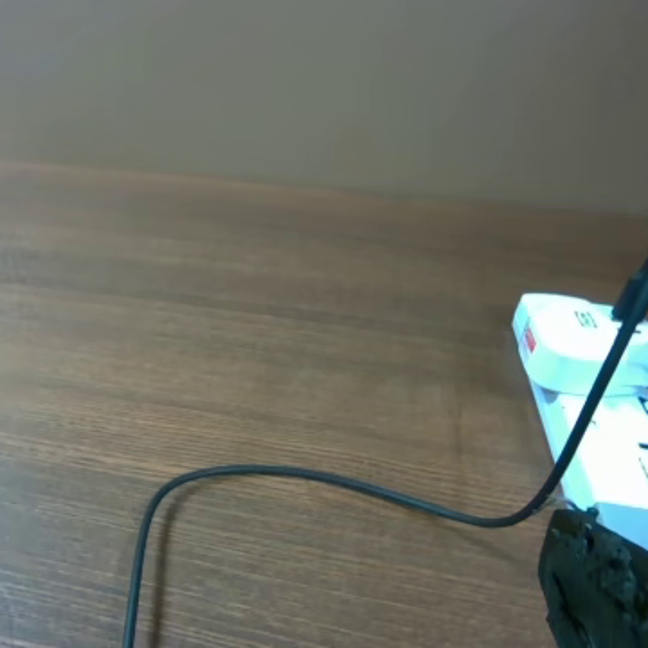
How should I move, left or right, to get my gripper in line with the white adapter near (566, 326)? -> Right.
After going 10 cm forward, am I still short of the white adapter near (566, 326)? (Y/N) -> Y.
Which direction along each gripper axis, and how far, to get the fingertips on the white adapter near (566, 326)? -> Right: 15.7 cm / down: 5.7 cm / forward: 20.5 cm.
